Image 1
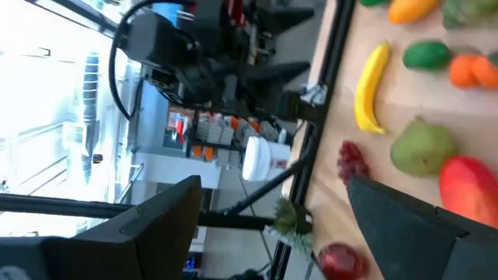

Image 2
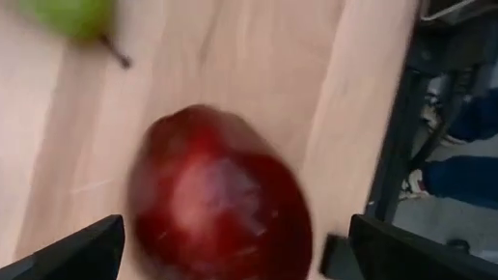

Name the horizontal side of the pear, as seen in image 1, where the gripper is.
Left

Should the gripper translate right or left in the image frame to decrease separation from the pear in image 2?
Left

